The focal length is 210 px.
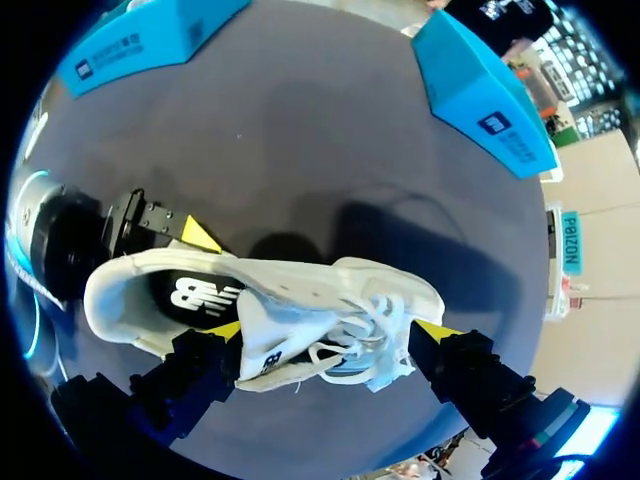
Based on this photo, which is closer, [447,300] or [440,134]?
[447,300]

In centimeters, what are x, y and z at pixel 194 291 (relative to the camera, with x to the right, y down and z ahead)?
(-10.5, 3.4, 13.1)

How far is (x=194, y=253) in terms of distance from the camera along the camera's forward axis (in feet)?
0.33

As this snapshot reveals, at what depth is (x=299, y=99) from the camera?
0.21 metres

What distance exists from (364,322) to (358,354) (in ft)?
0.09

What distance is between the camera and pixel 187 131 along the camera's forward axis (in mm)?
167

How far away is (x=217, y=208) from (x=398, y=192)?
0.20 m

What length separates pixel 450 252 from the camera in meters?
0.26

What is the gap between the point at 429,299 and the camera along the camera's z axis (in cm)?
17.6

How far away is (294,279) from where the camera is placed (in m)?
0.11

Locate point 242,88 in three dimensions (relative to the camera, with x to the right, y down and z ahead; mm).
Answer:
(-114, -196, 189)

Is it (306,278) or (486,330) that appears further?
(486,330)

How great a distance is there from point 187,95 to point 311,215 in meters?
0.23

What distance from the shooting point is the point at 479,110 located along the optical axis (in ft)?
0.76

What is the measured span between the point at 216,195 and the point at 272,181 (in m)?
0.06

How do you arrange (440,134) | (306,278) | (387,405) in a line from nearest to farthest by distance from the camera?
(306,278) → (387,405) → (440,134)

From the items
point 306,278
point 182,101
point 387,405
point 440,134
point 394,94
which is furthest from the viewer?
point 440,134

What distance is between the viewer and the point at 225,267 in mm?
97

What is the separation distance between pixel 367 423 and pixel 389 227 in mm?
266

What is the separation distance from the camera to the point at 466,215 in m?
0.28

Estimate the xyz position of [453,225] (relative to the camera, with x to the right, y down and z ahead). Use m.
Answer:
(0.172, -0.030, 0.268)

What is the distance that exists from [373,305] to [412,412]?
0.26 metres

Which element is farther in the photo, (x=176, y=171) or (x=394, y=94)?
(x=394, y=94)
